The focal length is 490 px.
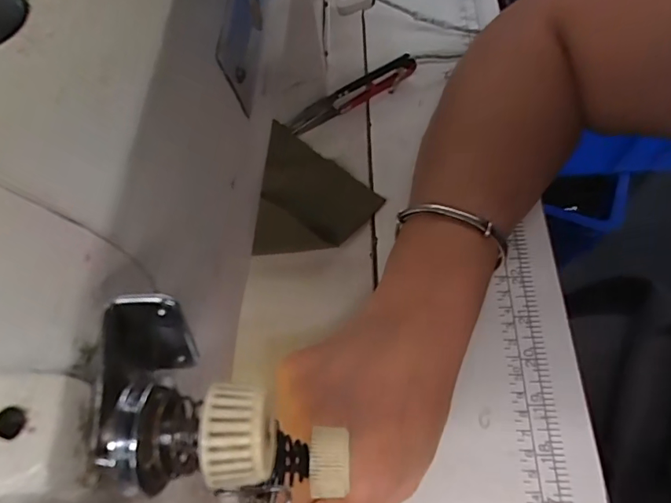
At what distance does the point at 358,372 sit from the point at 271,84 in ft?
0.66

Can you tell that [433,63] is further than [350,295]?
Yes

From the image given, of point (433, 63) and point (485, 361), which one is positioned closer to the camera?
point (485, 361)

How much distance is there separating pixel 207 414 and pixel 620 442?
1.417 ft

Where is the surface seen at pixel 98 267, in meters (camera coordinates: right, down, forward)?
(-0.039, 0.003, 0.082)

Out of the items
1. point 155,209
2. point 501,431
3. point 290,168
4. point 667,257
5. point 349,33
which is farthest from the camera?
point 667,257

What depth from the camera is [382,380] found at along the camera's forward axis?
221 millimetres

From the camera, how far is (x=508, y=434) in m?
0.27

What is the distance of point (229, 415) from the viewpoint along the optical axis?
0.07m

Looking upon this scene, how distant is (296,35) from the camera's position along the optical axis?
0.30m

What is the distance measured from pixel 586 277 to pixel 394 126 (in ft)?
3.06

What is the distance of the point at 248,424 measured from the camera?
7.1cm

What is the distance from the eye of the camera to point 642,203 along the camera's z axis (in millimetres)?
976

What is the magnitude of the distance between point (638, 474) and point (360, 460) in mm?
308

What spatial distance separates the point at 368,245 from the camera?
1.050ft

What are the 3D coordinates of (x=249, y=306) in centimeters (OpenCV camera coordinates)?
(-5.4, 3.5, 30.8)

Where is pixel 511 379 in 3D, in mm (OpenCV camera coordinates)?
(100, 73, 280)

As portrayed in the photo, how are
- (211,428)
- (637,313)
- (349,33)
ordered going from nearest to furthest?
(211,428) → (349,33) → (637,313)

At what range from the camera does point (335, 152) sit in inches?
13.84

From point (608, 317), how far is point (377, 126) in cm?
30.3

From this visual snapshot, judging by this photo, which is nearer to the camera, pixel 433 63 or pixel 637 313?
pixel 433 63

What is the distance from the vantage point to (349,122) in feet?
1.21

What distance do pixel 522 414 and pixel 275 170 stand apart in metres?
0.22
